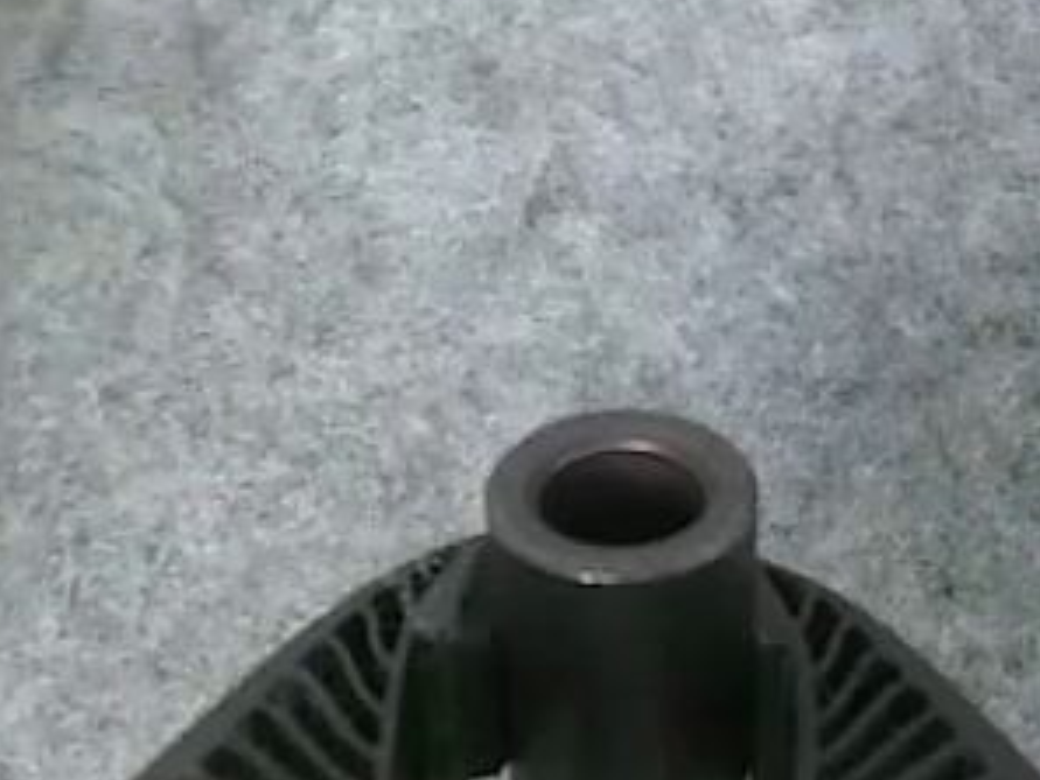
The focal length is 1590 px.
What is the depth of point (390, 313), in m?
0.237
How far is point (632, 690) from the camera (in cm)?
11.3
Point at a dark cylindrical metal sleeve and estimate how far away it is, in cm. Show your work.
Pixel: (611, 596)
Edges: (502, 668), (754, 668)
Apparent size = 754 - 502 = 252 px
Real size ≈ 1.8 cm
Depth = focal length × real size / apparent size = 1590 × 1.8 / 252 = 11.4 cm
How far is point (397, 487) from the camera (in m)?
0.228
